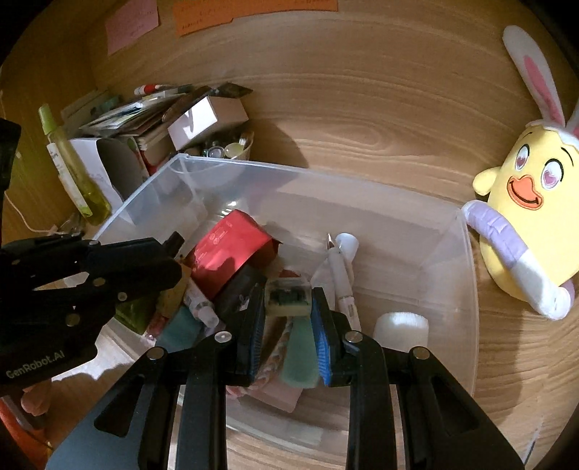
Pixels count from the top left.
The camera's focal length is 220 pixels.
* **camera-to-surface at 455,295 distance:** 10.4 centimetres
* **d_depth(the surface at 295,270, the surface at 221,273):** 2.5 centimetres
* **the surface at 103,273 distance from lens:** 7.6 centimetres
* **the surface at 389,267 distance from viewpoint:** 18.6 centimetres
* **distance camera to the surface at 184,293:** 14.5 centimetres
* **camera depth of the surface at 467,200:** 22.5 centimetres
